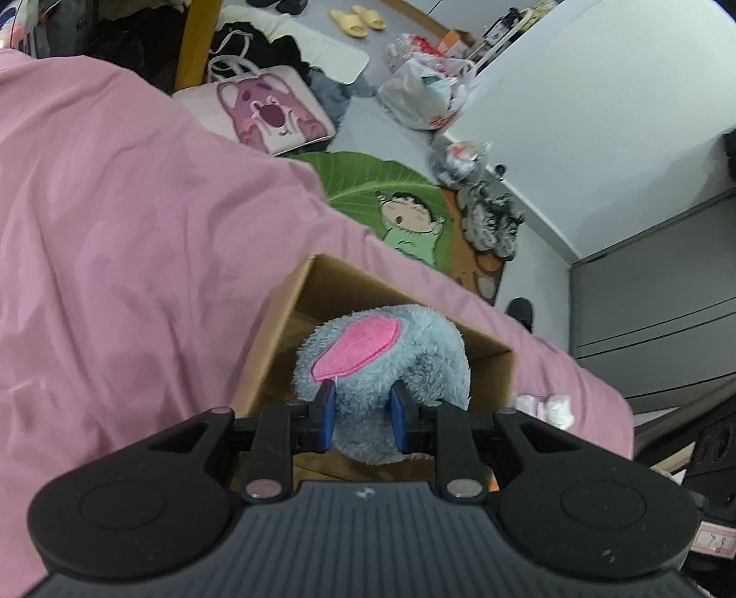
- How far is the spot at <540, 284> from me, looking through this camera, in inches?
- 49.2 inches
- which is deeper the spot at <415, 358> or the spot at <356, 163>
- The spot at <356, 163>
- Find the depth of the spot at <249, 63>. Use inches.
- 28.3 inches
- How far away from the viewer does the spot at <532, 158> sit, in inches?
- 42.5 inches
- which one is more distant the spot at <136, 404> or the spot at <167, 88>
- The spot at <167, 88>
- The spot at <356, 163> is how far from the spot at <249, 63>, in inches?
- 17.1 inches
